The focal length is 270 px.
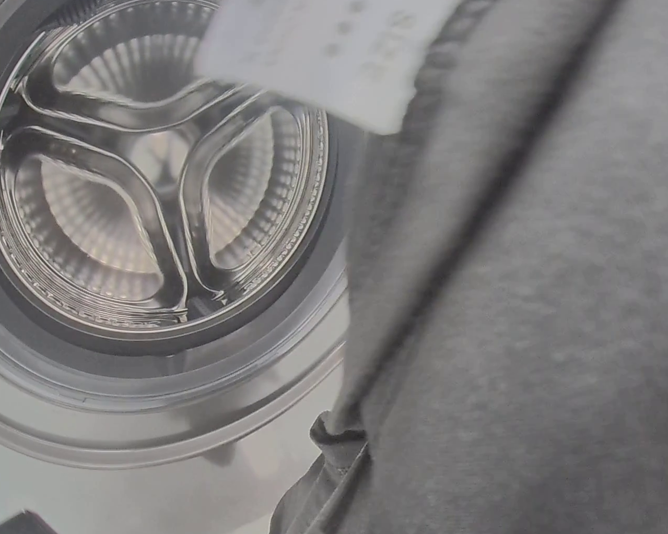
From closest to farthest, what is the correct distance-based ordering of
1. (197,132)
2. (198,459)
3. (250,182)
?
(198,459)
(197,132)
(250,182)

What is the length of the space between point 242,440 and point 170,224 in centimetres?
33.0

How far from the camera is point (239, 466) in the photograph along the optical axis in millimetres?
251

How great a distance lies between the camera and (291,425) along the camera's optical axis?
0.278m

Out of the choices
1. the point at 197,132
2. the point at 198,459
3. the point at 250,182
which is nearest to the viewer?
the point at 198,459

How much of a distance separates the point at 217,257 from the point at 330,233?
0.305 m

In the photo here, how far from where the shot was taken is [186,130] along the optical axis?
36.1cm

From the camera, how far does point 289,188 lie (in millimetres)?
509

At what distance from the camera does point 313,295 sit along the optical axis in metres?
0.244

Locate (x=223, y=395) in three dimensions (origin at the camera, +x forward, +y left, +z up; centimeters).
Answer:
(21.8, 10.0, -10.8)

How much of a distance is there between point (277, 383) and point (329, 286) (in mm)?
107

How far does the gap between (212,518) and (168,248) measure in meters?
0.393

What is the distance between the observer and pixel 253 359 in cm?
22.8

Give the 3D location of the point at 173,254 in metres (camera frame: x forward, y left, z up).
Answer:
(0.431, 0.267, 0.025)

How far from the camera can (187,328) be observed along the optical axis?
0.839 ft

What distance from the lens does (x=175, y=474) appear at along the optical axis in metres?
0.204

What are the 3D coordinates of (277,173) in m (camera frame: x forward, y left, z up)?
(0.497, 0.106, 0.172)

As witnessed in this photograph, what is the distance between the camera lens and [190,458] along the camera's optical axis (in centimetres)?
21.1

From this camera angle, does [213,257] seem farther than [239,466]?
Yes

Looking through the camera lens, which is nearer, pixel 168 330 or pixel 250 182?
pixel 168 330

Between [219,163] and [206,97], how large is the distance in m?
0.102

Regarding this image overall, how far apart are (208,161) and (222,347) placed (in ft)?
0.980

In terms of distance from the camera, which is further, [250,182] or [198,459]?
[250,182]
